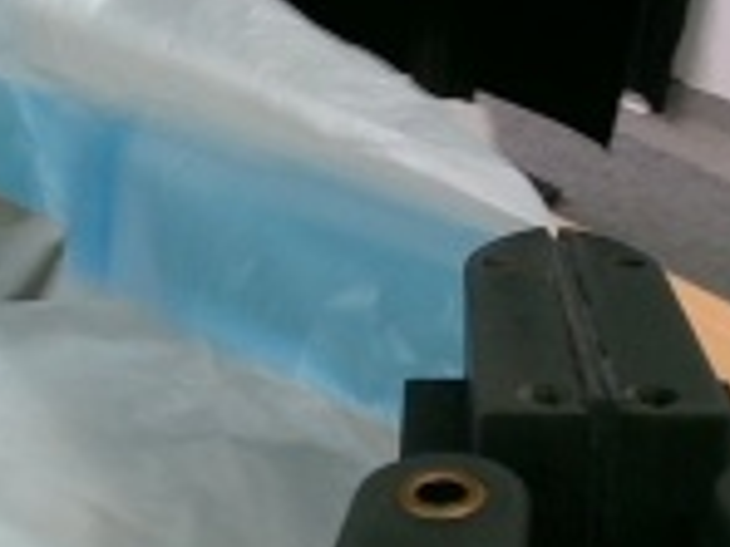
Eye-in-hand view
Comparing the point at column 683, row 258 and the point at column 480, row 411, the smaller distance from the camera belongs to the point at column 480, row 411.
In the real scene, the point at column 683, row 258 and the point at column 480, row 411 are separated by one hundred sixty-seven centimetres, point to point.
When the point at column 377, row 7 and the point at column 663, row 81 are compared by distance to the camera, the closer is the point at column 377, row 7.
